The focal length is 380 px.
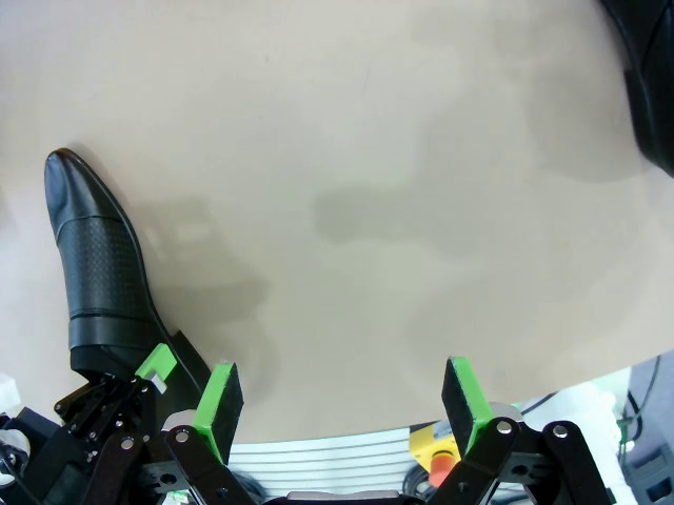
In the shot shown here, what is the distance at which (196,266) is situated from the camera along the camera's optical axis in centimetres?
29.9

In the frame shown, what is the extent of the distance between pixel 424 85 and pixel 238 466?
2.342ft

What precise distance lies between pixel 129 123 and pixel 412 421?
36.1 centimetres

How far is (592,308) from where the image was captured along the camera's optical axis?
10.40 inches

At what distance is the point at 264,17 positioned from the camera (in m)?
0.211

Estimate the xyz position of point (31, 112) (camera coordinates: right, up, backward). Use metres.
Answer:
(-0.291, 0.142, -0.258)

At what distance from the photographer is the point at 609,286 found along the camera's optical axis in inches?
9.98

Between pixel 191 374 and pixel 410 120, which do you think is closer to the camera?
pixel 410 120

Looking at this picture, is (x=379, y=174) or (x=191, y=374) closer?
(x=379, y=174)

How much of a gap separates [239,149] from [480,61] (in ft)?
0.563

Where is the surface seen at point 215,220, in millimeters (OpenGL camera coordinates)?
(-92, 31, -279)

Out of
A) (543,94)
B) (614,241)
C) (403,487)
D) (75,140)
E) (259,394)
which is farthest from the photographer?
(403,487)

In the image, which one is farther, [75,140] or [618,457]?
[618,457]

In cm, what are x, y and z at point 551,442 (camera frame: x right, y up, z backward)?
(5.5, -4.7, -7.9)

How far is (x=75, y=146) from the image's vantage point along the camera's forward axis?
268 millimetres

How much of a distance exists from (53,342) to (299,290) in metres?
0.357

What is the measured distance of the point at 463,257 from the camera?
0.863ft

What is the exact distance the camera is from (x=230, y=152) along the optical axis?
0.254 meters

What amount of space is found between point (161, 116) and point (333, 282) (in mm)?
181

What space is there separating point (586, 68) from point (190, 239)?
0.318m

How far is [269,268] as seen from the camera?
0.290 metres

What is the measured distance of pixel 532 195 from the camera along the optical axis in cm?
23.6

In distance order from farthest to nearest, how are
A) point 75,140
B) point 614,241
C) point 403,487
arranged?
point 403,487, point 75,140, point 614,241
